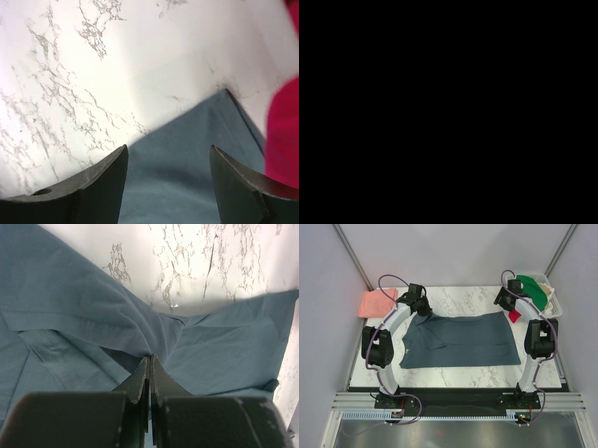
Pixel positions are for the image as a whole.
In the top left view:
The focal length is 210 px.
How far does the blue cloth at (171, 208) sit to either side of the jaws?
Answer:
The lateral move that lines the hand up with the blue cloth at (171, 208) is 0.4 cm right.
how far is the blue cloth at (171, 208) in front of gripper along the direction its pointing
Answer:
Measured along the approach axis, the fingertips are short of the blue cloth at (171, 208) by 0.8 cm.
